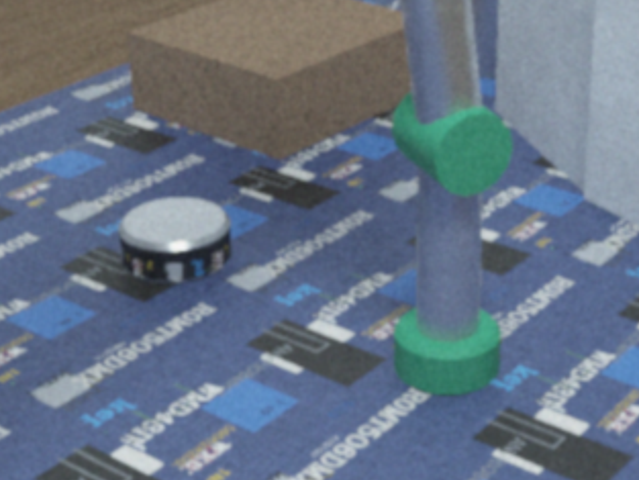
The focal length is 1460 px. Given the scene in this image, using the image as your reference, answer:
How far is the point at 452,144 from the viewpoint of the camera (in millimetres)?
879

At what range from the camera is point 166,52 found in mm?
1356

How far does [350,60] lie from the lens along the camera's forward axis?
133.8cm

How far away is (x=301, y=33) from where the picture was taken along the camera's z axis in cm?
137.1

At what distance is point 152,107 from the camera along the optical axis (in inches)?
55.09

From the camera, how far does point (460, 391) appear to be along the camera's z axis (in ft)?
3.144

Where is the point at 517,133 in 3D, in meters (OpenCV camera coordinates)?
(0.185, -0.099, 1.349)

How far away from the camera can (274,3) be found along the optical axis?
1454mm

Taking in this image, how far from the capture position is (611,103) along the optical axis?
3.794 ft

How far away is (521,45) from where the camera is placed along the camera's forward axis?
1314mm
